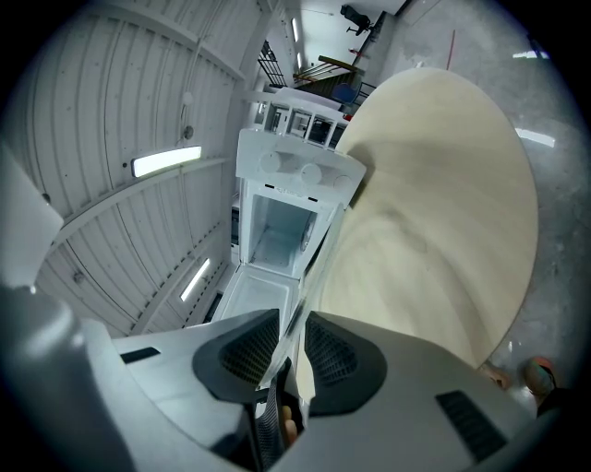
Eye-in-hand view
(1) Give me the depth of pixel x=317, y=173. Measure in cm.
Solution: 22.7 cm.
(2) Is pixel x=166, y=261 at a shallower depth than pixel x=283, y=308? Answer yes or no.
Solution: No.
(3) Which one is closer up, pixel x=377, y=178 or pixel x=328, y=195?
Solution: Pixel x=377, y=178.
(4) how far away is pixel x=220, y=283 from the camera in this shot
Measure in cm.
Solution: 418.8 cm.
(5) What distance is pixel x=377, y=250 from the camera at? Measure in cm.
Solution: 17.1 cm.
